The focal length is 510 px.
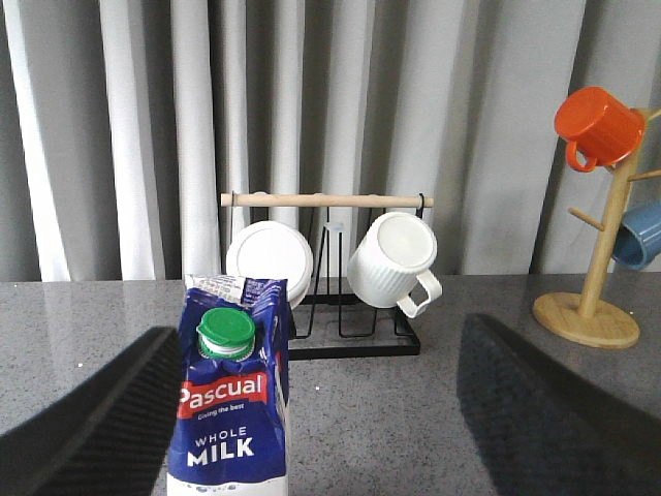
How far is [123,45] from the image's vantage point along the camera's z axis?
61.6 cm

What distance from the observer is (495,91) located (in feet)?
2.37

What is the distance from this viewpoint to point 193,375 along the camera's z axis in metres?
0.27

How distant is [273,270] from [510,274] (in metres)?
0.48

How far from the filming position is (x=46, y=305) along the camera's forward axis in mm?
654

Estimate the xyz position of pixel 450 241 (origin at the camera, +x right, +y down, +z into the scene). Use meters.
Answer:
(0.197, 0.026, 0.831)

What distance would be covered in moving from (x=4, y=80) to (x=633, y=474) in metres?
0.77

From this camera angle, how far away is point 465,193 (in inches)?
31.74

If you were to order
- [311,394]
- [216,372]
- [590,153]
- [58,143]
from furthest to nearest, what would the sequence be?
1. [58,143]
2. [590,153]
3. [311,394]
4. [216,372]

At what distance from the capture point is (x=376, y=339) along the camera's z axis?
2.025 feet

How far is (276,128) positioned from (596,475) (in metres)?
0.65

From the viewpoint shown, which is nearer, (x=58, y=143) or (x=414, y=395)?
(x=414, y=395)

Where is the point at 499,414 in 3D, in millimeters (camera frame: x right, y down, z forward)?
(30, 34, 92)

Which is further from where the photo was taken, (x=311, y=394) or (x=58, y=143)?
(x=58, y=143)

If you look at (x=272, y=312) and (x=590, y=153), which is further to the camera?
(x=590, y=153)

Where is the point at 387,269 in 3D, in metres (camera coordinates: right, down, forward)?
(0.060, 0.046, 0.527)

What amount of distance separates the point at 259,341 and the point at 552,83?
0.60 metres

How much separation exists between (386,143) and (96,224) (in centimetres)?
43.1

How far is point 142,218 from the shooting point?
0.70m

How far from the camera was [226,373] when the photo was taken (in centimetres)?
27.6

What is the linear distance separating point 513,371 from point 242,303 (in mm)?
241

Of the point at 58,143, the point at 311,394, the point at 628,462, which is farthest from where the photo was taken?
the point at 58,143

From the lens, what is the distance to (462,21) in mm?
645
